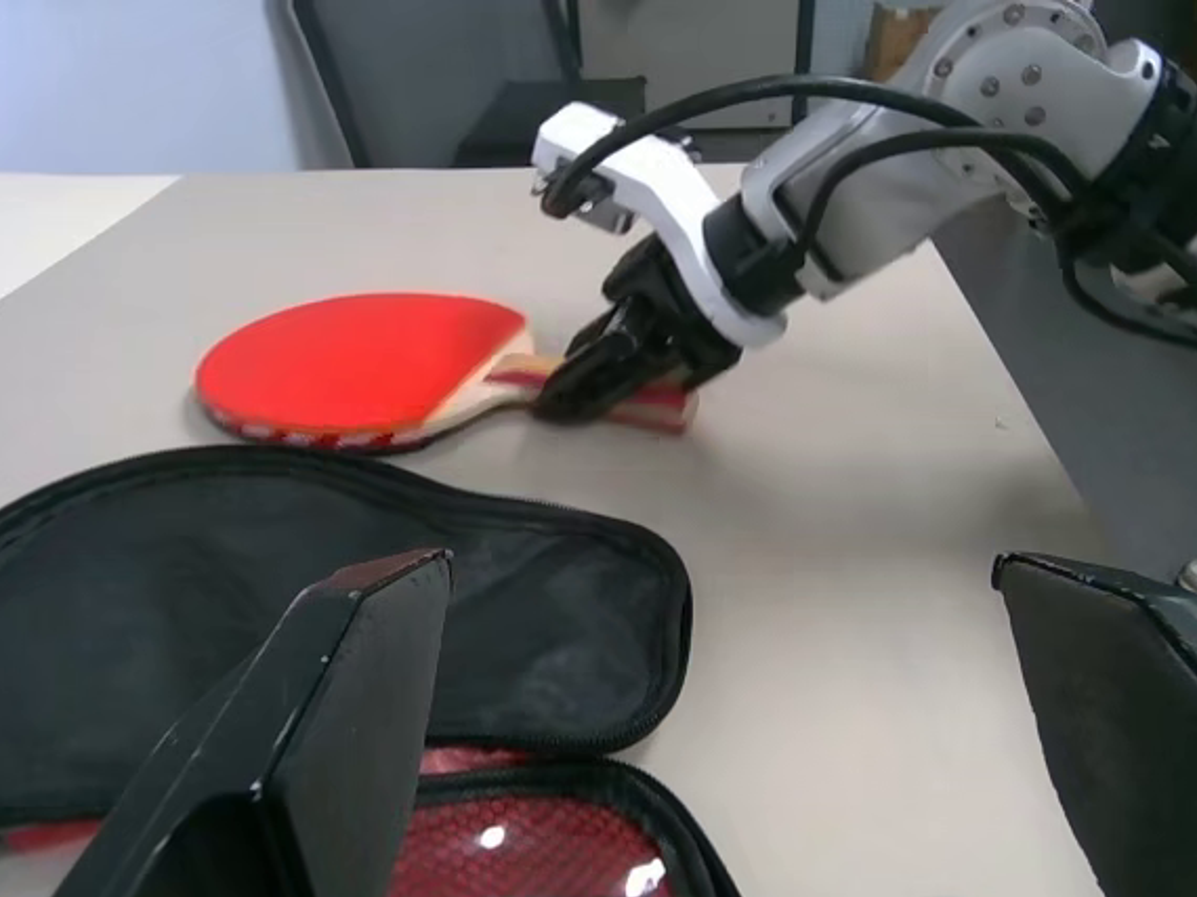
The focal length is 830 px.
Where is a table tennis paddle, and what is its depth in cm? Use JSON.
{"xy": [391, 398], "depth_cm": 39.2}
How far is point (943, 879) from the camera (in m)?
0.220
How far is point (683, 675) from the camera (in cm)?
26.3
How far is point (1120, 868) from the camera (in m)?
0.077
